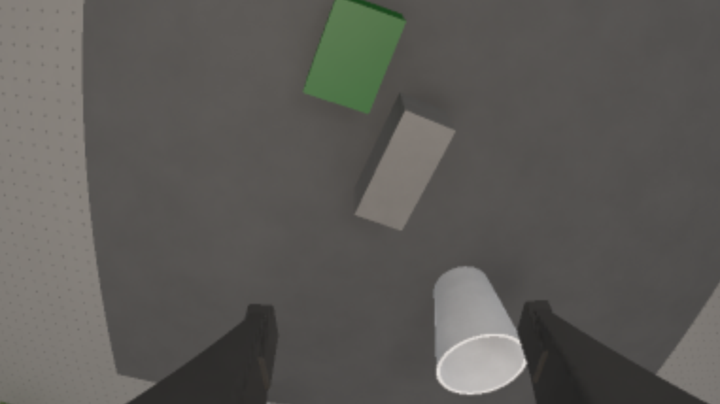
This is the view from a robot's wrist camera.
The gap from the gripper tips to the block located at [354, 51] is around 26.1 cm.
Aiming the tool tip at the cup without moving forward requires 8.2 cm right and 21.5 cm down.
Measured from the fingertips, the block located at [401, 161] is 26.6 cm away.
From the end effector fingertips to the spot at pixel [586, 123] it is 36.1 cm.
